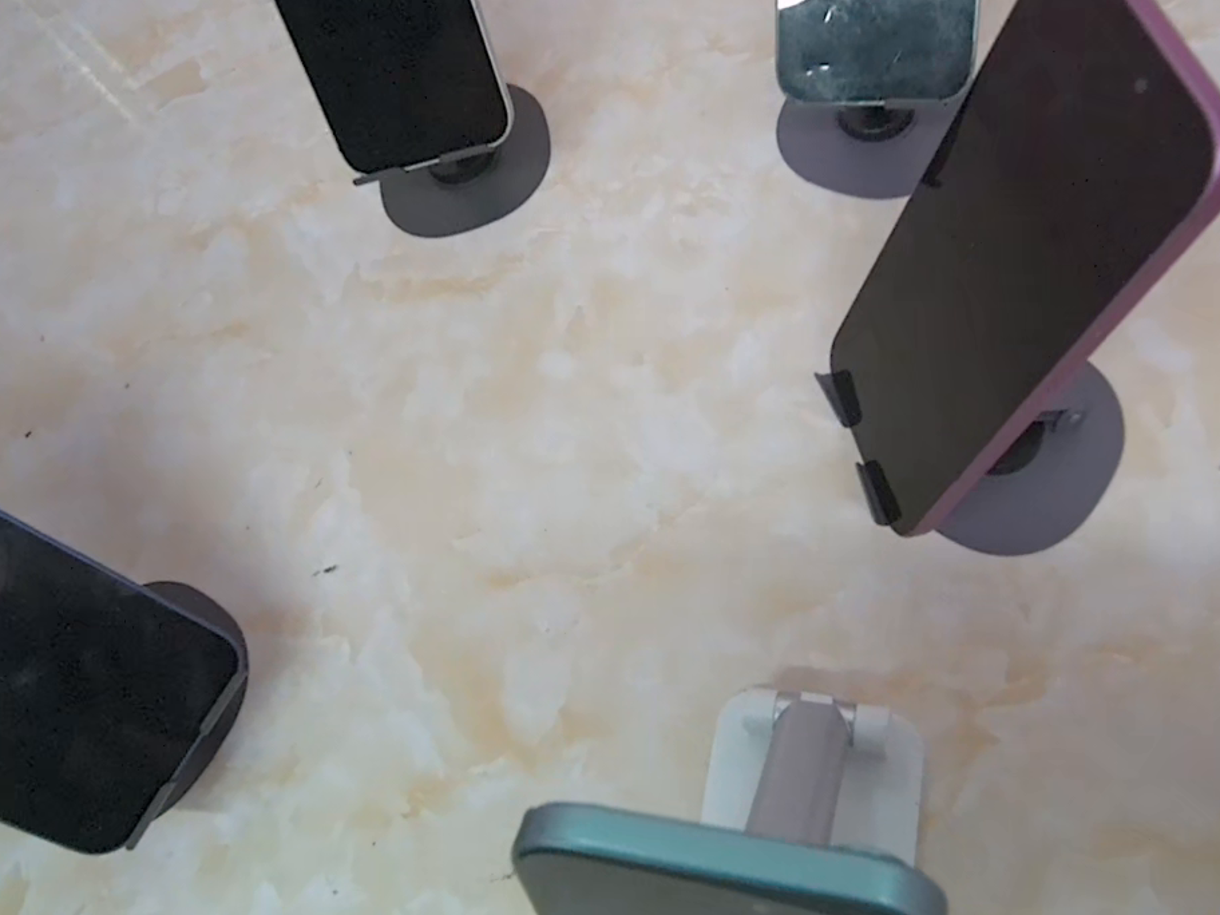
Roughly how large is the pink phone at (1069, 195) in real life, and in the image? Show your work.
Real size ≈ 14.6 cm
Opposite edges: (896, 518), (1164, 21)
Apparent size = √((1164 - 896)² + (518 - 21)²) = 565 px
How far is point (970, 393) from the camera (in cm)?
23.8
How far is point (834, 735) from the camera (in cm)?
25.8
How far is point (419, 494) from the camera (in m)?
0.351
